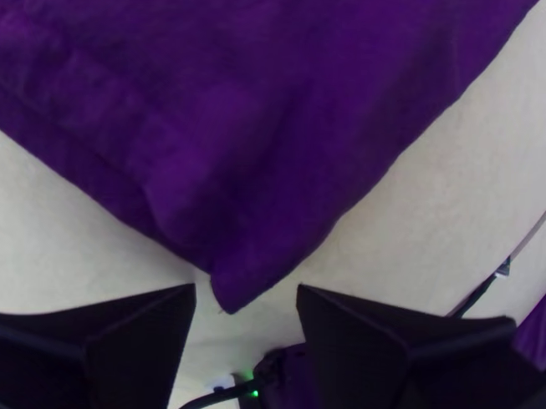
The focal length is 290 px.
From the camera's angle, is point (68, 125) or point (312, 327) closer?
point (68, 125)

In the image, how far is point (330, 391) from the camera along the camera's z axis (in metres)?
0.079

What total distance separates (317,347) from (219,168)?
0.070 m

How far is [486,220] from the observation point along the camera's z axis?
161 millimetres

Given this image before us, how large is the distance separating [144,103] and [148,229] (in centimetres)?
4.4

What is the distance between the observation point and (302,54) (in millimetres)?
84

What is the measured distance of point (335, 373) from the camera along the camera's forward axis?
0.076m

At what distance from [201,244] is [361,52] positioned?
0.088 metres

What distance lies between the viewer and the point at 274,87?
0.281 feet

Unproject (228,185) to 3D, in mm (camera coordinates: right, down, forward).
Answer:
(-14, -6, 94)

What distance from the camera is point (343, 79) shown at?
87 millimetres

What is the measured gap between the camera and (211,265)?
0.105 m

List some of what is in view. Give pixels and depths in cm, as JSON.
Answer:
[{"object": "t-shirt", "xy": [265, 204], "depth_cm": 10.1}]

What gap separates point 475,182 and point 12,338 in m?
0.201

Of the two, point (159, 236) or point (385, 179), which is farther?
point (385, 179)

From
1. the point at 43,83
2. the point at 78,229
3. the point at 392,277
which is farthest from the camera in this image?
the point at 392,277

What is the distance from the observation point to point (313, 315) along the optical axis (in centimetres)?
9.7

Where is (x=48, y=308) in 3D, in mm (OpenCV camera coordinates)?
(-111, 51, 105)
